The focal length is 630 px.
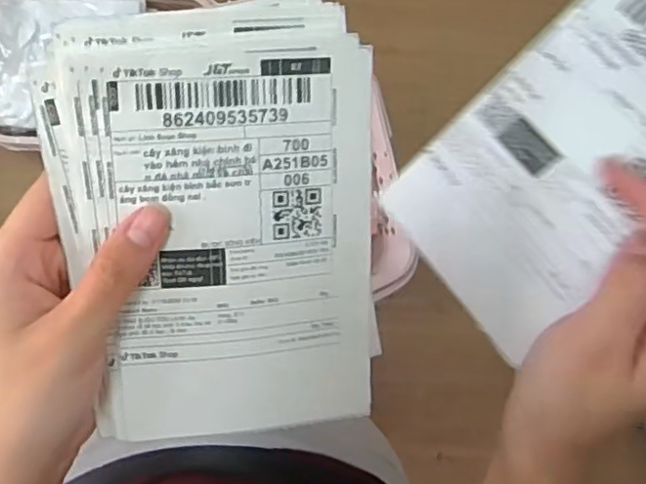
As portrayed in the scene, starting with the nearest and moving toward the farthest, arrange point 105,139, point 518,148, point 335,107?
point 105,139, point 335,107, point 518,148

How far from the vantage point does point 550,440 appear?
274 mm

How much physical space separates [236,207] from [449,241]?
12.0 centimetres

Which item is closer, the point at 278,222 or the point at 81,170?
the point at 81,170

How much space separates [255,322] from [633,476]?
5.729ft

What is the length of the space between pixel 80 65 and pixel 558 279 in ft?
0.705

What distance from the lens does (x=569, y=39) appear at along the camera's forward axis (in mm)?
265

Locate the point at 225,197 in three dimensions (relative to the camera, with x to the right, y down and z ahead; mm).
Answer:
(-37, -17, 231)

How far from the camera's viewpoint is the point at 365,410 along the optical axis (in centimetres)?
27.5

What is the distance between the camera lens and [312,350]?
0.263 metres

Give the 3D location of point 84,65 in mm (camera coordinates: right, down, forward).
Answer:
(-83, -61, 204)

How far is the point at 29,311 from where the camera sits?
0.698ft

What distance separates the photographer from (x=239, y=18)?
0.708 feet

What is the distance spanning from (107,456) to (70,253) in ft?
0.856

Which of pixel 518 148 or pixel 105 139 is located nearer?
pixel 105 139

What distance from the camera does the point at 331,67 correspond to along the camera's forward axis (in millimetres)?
230

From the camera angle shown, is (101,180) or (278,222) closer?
(101,180)

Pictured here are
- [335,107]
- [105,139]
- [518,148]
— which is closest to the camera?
[105,139]

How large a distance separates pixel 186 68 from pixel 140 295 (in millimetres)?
87

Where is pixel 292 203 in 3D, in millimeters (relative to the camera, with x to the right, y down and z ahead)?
(-13, -15, 240)

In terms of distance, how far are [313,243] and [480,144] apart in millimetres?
98

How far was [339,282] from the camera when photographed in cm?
25.7

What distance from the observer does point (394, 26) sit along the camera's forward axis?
144.5cm
